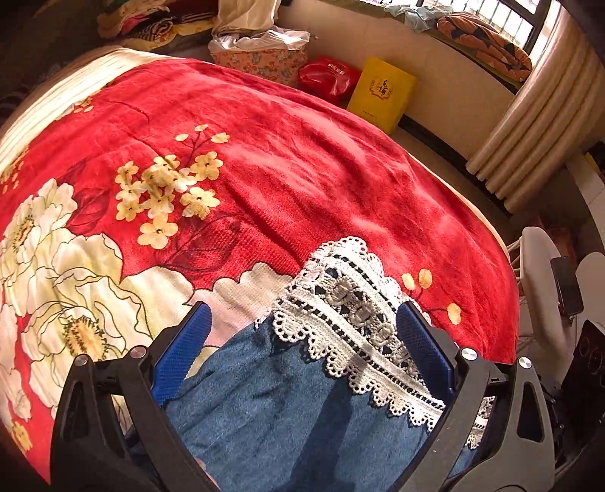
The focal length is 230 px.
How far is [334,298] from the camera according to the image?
11.5 cm

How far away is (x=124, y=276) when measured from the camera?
11.8 cm

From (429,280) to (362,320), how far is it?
7.9 cm

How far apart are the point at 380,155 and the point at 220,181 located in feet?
0.494

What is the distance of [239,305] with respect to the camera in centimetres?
12.5

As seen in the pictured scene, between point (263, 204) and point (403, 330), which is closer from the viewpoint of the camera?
point (403, 330)

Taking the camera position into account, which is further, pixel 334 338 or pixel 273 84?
pixel 273 84

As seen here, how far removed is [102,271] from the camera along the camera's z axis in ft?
0.378

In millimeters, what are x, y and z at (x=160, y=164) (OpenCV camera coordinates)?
(-119, -65, 162)

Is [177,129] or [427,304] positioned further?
[177,129]

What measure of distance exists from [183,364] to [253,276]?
0.225 feet

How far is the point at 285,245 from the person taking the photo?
0.147 m

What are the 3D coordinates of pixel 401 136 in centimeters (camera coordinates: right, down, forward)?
(57.6, -60.6, 116.2)

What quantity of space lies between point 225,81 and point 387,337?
35.7 cm

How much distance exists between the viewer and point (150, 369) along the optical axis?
0.058 m

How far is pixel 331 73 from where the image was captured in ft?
3.491

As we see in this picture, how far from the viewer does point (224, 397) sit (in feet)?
0.287

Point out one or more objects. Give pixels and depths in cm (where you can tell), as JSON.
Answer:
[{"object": "floral basket", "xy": [261, 61], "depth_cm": 91.5}, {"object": "yellow box", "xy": [382, 93], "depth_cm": 97.1}, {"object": "white lace hem", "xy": [348, 303]}, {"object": "red floral blanket", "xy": [287, 151], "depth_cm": 18.5}, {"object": "radiator", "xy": [537, 129]}, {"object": "red bag", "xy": [329, 78], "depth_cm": 106.2}]
